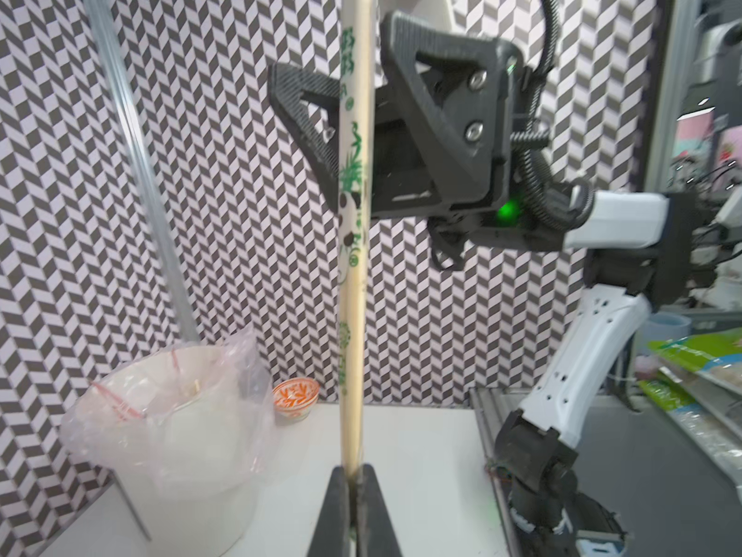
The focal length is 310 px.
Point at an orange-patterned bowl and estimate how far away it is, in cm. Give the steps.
Pixel: (295, 393)
Opposite edges: (296, 378), (296, 420)
Apparent size = 420 - 378 = 42 px
Actual size: about 9.2 cm
Distance from the camera = focal length * actual size / apparent size = 310 * 9.2 / 42 = 67.9 cm
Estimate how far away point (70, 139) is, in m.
0.568
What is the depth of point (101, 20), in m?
0.609
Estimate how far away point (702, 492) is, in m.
0.433
